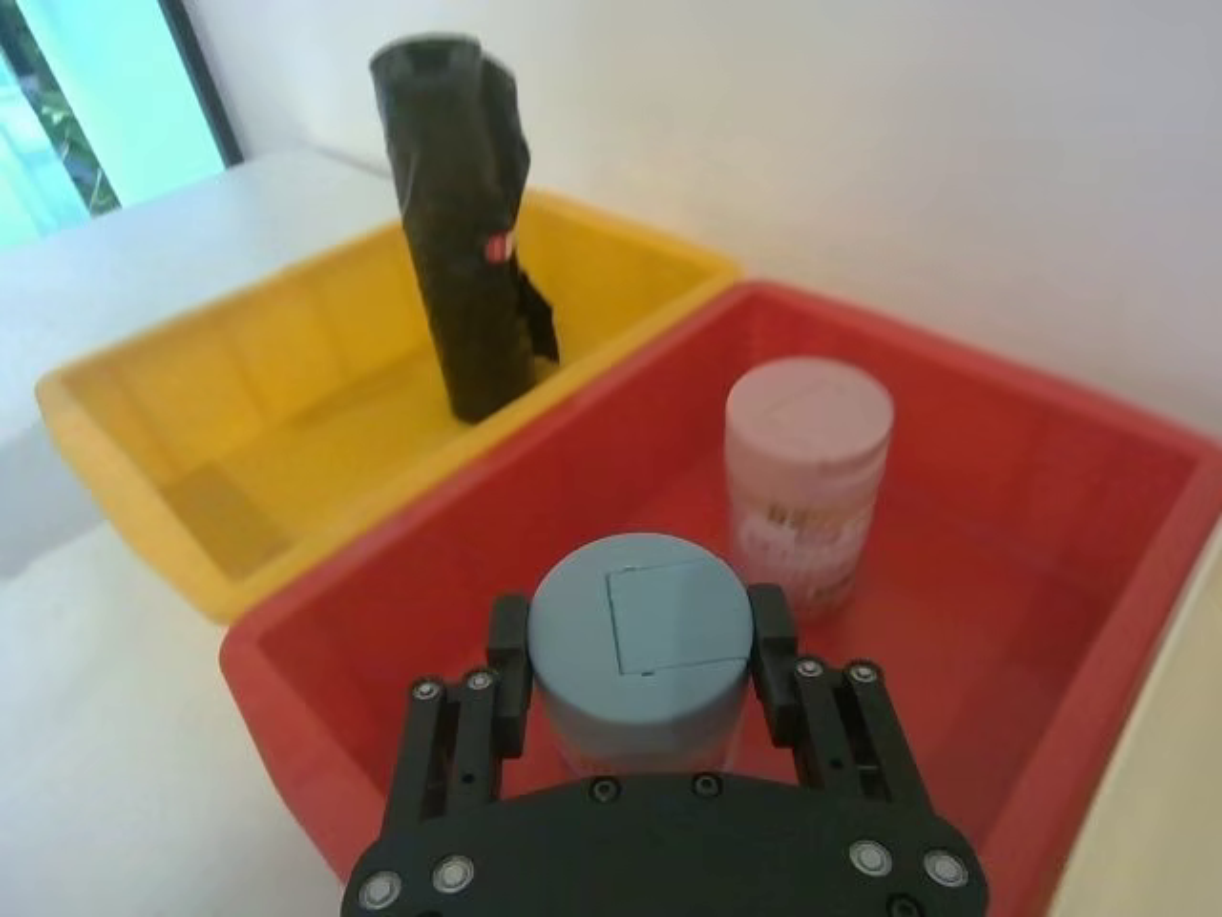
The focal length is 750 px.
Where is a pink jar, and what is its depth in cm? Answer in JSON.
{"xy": [808, 419], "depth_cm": 21.8}
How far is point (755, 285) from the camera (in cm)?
30.2
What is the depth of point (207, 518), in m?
0.32
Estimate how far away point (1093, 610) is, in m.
0.25
